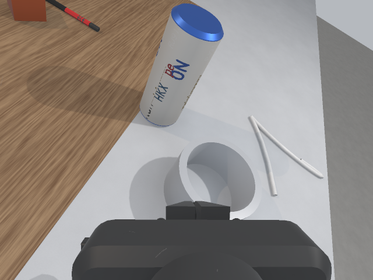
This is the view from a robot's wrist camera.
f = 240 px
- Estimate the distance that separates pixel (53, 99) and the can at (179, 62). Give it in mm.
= 151
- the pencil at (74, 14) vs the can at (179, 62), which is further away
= pencil
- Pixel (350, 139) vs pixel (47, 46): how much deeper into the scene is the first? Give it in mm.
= 1834
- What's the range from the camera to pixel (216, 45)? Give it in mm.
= 227
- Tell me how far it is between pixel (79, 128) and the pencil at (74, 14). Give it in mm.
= 205
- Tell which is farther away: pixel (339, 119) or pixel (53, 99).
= pixel (339, 119)
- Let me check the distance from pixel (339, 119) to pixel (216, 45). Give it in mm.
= 2489
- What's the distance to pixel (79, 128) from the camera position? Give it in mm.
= 265
